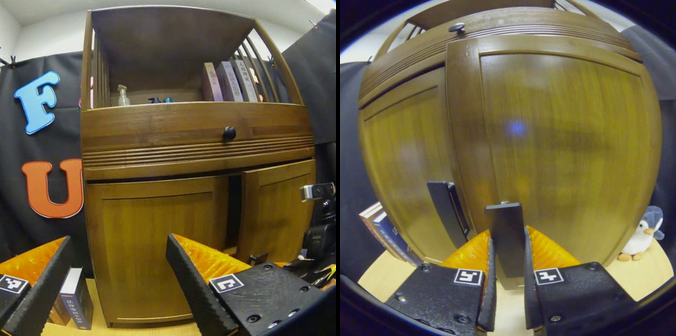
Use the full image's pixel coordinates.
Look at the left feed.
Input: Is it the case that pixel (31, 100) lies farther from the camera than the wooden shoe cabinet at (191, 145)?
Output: Yes
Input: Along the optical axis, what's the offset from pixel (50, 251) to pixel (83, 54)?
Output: Roughly 22.5cm farther from the camera.
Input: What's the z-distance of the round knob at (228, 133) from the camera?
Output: 32.3cm from the camera.
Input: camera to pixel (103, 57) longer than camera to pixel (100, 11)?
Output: Yes
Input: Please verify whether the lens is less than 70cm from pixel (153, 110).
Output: Yes
